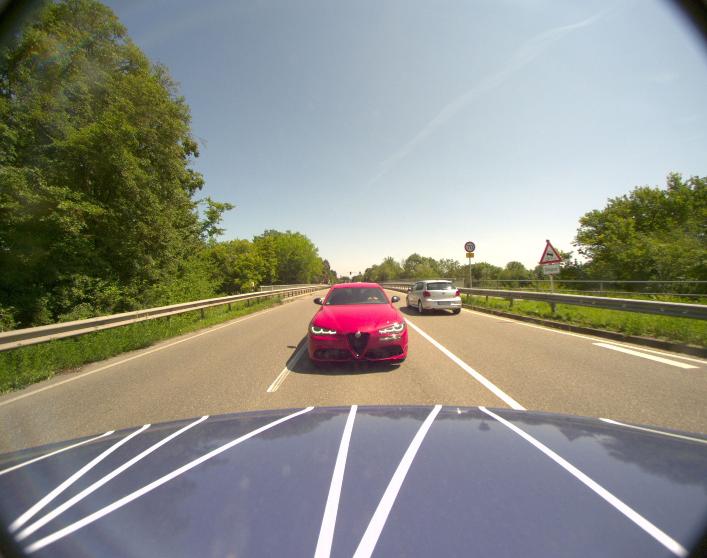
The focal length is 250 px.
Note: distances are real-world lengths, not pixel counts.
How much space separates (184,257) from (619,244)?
2709cm

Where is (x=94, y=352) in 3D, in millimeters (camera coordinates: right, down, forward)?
(-5153, 1391, 4906)

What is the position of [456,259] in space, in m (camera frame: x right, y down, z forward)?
(29.09, -6.38, 71.08)

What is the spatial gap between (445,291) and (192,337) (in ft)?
27.6

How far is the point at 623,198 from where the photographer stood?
2436 centimetres

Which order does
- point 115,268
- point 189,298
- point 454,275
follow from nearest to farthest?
point 115,268 → point 189,298 → point 454,275

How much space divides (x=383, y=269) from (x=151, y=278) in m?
64.5

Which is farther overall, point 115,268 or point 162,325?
point 115,268

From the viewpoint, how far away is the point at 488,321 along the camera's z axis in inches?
362

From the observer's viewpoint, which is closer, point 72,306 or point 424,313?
point 72,306

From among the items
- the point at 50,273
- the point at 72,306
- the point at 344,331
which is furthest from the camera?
the point at 72,306

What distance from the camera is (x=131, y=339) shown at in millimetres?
5814

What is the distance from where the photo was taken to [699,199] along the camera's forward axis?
19.2 m

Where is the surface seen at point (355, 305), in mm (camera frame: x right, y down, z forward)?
(9, 682, 7231)

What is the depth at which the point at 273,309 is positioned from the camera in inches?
590

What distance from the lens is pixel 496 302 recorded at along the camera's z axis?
1315 cm

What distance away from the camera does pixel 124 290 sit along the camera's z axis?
8.94 meters

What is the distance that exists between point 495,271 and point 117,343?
86507 millimetres

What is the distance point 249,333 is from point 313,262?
53507mm

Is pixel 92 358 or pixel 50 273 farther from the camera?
pixel 50 273

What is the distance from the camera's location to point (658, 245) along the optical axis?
51.9 ft

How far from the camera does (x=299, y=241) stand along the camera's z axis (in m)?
58.7

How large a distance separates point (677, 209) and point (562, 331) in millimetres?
23901
